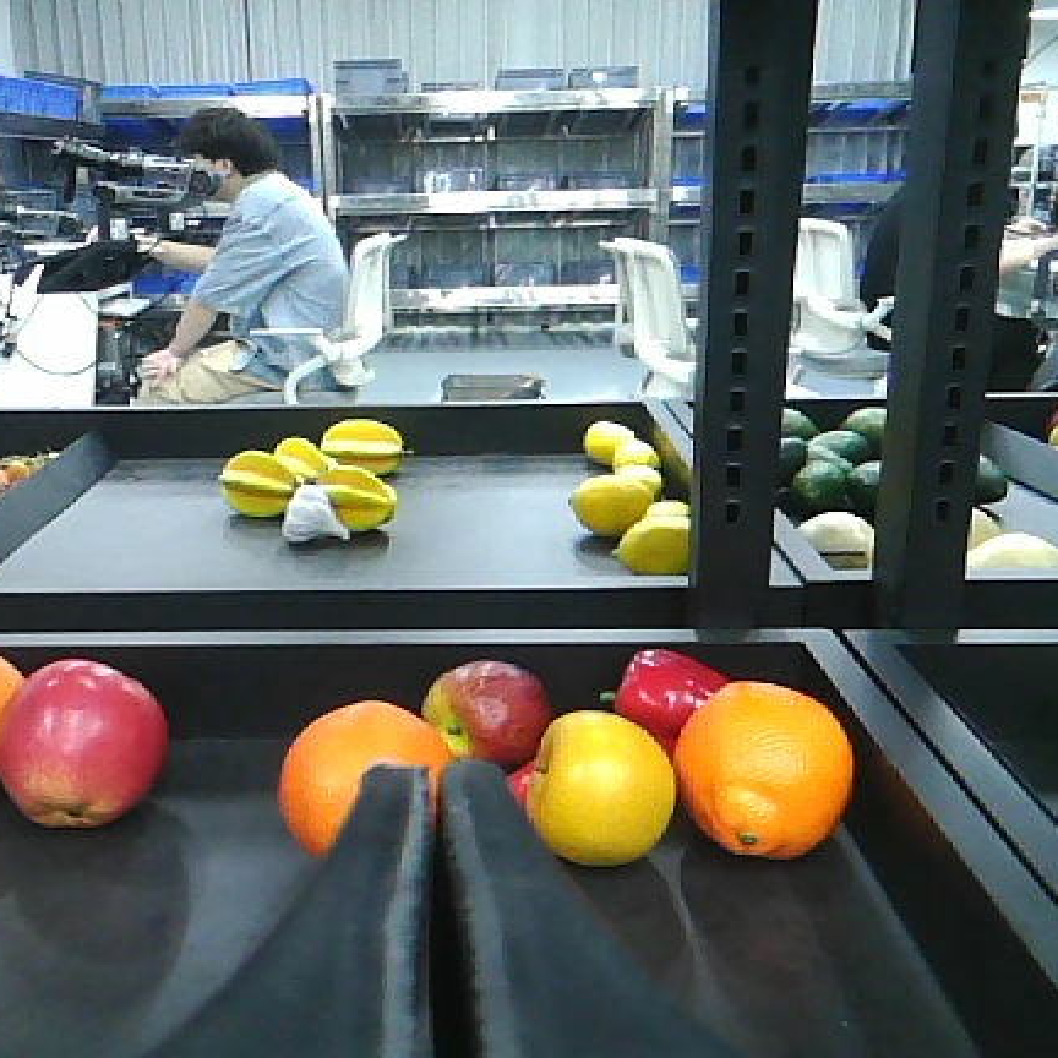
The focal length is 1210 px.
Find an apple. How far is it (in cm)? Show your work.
Location: (84, 733)
Edge pixels: (1, 743), (167, 743)
Apparent size = 167 - 1 = 166 px
True size ≈ 9.2 cm
Depth = focal length · true size / apparent size = 1210 · 9.2 / 166 = 67.1 cm
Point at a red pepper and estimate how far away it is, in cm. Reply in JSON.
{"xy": [667, 684], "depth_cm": 74.4}
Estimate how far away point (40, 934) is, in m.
0.615
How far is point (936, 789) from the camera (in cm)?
60.0
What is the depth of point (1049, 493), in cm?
134.1
